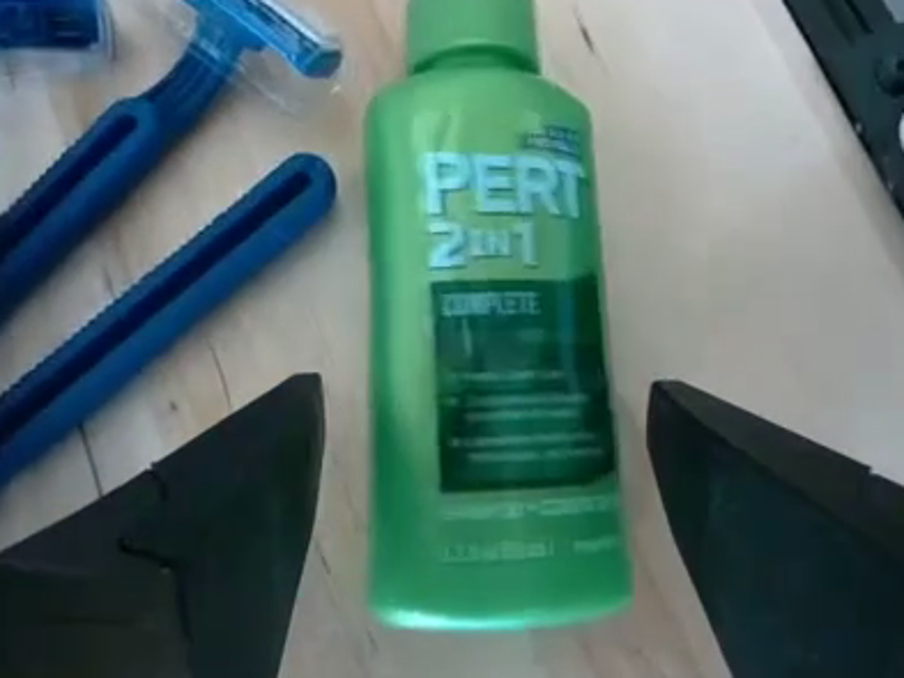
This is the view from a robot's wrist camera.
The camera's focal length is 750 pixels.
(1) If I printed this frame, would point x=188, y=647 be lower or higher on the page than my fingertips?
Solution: Point x=188, y=647 is lower in the frame.
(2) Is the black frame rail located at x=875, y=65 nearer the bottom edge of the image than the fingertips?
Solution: No.
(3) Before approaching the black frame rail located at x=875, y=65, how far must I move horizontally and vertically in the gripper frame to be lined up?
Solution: The sideways and vertical offset from the gripper's axis to the black frame rail located at x=875, y=65 is 7.8 cm right and 4.5 cm up.
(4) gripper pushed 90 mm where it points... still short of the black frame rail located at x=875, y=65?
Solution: no
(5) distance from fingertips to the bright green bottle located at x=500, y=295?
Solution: Around 1.9 cm to the bright green bottle located at x=500, y=295.
